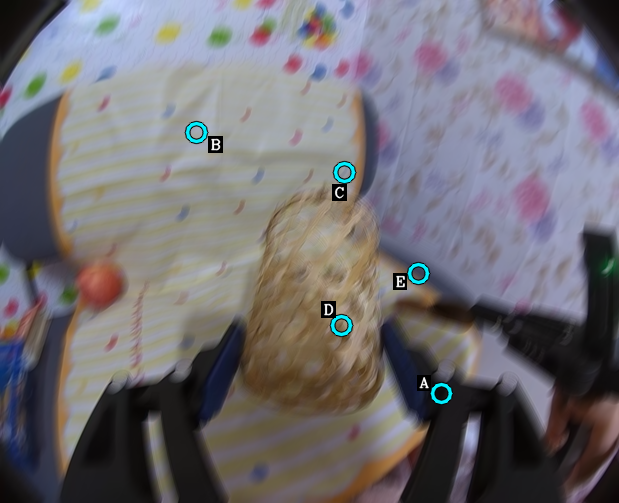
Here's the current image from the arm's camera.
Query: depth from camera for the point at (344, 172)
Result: Around 0.453 m
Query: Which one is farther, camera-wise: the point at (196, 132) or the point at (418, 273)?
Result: The point at (418, 273)
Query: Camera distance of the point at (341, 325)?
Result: Around 0.097 m
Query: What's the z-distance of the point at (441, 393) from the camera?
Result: Around 0.062 m
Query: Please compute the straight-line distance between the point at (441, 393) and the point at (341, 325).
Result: Around 0.049 m
